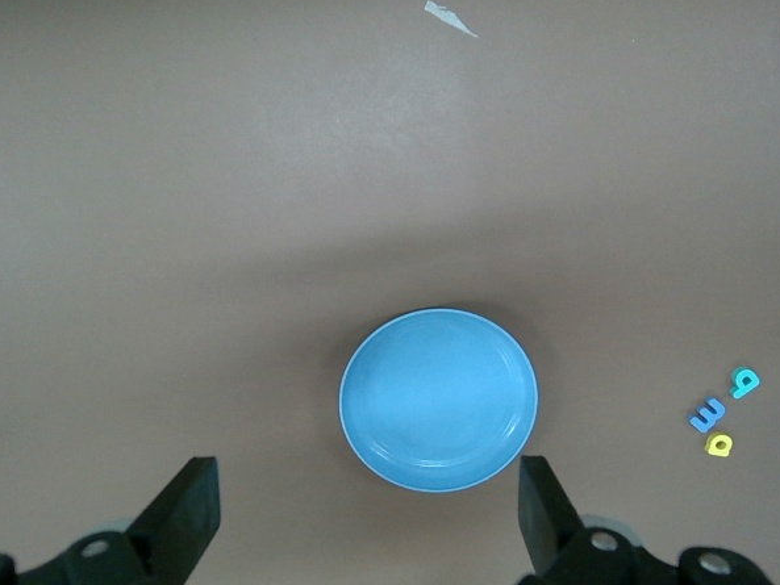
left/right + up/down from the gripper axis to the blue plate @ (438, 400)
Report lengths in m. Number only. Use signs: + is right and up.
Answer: (0.047, -0.098)
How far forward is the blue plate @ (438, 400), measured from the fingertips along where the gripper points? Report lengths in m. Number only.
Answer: 0.355
